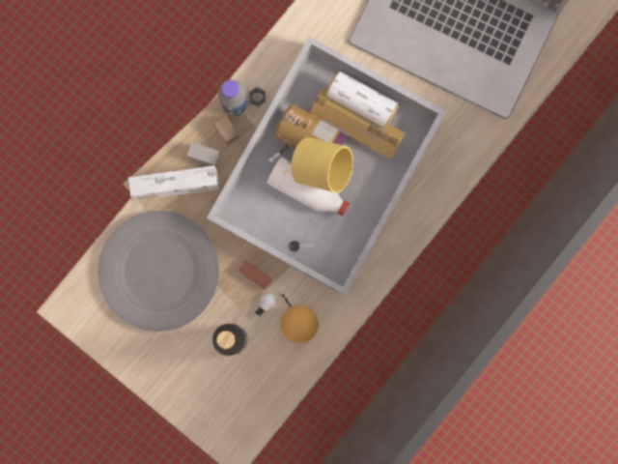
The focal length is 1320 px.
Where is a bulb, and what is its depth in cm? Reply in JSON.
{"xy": [266, 304], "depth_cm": 254.8}
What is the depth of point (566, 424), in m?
3.329
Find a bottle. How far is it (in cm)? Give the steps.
Position in the image: (230, 339)
Endpoints: (212, 339), (247, 339)
Apparent size = 247 − 212 = 35 px
Physical size ≈ 6.7 cm
Depth = focal length × physical size / apparent size = 1320 × 6.7 / 35 = 252.7 cm
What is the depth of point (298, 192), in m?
2.534
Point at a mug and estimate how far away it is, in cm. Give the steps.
Position in the image: (322, 164)
Endpoints: (316, 188), (327, 142)
Apparent size = √((327 − 316)² + (188 − 142)²) = 47 px
Physical size ≈ 8.7 cm
Depth = focal length × physical size / apparent size = 1320 × 8.7 / 47 = 244.3 cm
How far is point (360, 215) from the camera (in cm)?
258.4
